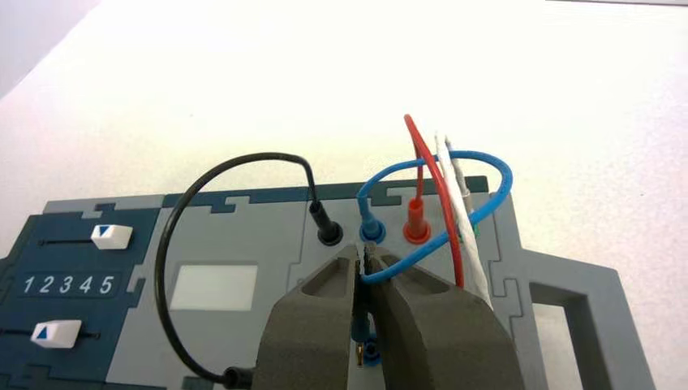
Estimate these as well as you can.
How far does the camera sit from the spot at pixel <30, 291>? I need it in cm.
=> It's roughly 21.2cm from the lens.
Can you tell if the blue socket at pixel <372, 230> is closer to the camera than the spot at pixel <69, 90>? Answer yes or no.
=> yes
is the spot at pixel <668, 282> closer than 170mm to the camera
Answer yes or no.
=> no
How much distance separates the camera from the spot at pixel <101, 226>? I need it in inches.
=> That's 8.1in.
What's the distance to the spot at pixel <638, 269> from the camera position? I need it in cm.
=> Close to 22.7cm.
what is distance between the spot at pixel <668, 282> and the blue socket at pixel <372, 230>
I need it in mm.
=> It comes to 203mm.
